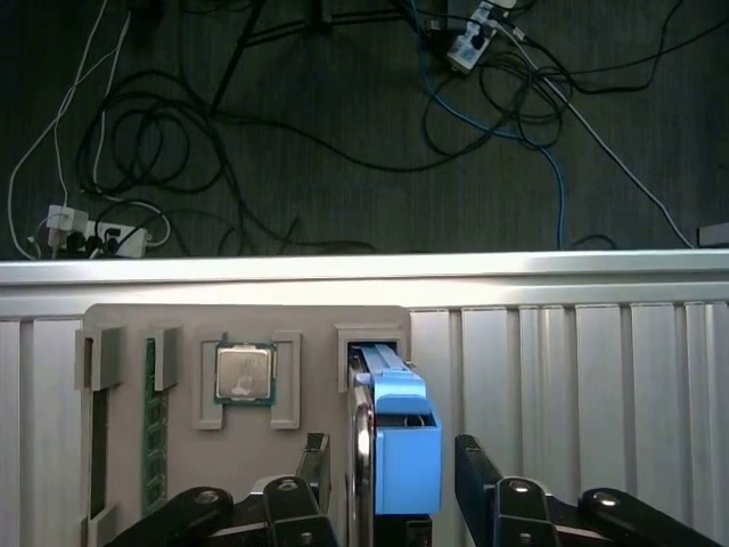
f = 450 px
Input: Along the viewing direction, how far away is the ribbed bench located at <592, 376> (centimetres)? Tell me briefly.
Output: 30.4 cm or so.
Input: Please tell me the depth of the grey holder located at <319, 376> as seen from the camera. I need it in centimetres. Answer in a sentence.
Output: It's 28.5 cm away.
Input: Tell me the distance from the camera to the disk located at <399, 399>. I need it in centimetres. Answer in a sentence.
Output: It's about 13.7 cm away.
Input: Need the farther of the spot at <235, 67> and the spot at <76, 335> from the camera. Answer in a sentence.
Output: The spot at <235, 67> is deeper.
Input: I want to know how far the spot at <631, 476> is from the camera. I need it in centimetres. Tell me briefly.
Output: 30.2 cm from the camera.
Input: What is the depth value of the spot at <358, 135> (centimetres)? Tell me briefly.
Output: 113.4 cm, roughly.
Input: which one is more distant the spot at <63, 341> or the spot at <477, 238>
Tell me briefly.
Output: Probably the spot at <477, 238>.
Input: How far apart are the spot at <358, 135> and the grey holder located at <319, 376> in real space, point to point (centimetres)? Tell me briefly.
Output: About 94.9 cm.
